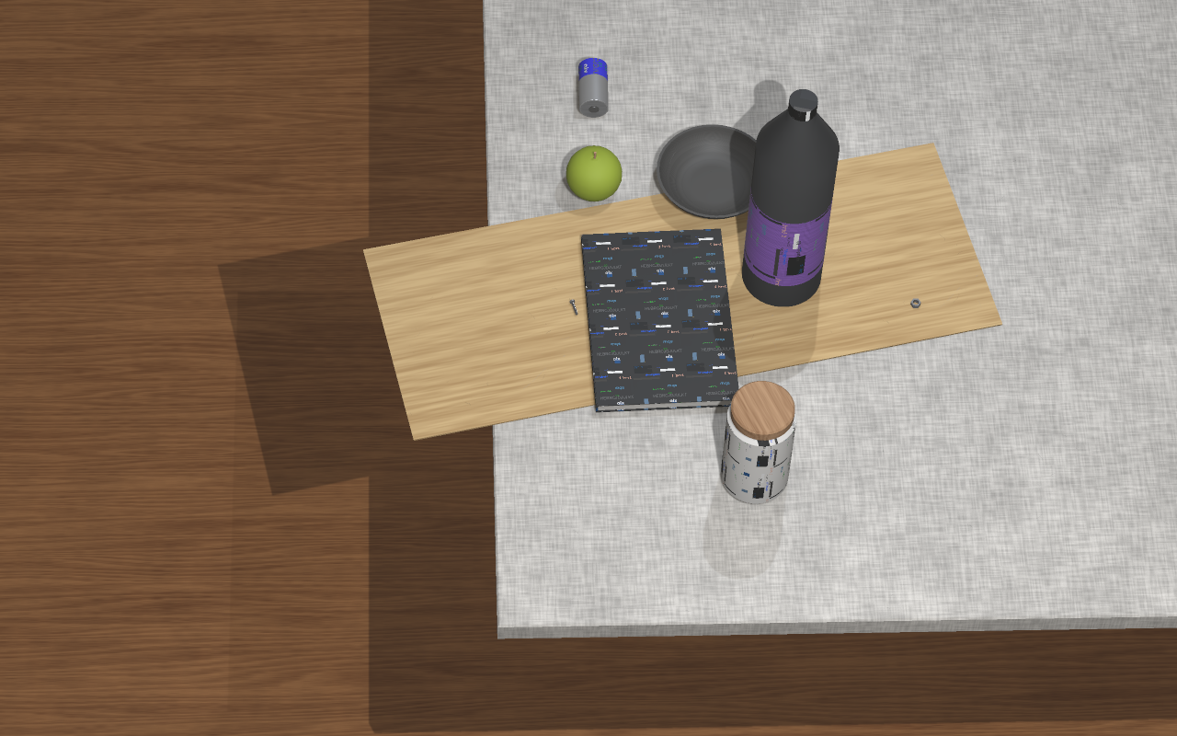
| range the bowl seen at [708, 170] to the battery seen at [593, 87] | 0.16 m. |
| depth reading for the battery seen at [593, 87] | 4.03 m. |
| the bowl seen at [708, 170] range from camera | 4.01 m. |
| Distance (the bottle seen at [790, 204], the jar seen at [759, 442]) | 0.26 m. |
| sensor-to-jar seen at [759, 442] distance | 3.67 m. |
